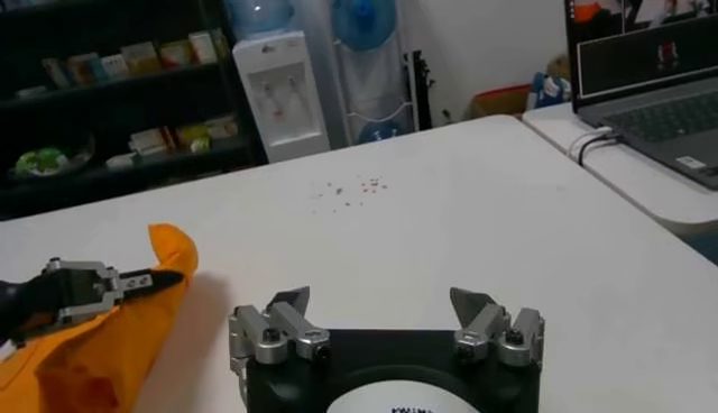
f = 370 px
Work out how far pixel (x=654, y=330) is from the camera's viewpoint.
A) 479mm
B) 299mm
B
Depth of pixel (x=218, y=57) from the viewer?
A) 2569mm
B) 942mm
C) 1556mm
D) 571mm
C
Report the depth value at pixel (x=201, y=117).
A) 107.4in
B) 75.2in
B
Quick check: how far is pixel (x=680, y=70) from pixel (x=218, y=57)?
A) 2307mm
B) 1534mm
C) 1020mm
B
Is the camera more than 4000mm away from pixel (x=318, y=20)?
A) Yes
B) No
B
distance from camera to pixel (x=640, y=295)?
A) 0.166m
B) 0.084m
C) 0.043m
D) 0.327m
D
